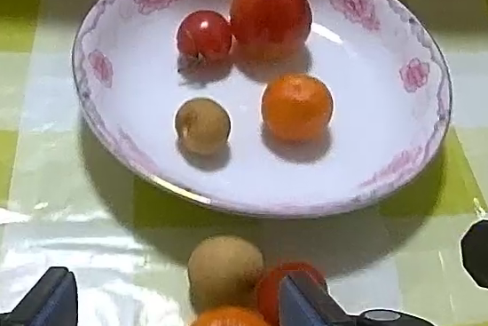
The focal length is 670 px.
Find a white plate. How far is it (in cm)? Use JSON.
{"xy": [372, 189], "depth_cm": 26.6}
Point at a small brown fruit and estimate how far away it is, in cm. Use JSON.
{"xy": [203, 120], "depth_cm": 29.2}
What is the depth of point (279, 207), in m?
0.265
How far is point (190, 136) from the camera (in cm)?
29.3
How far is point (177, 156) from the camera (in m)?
0.300
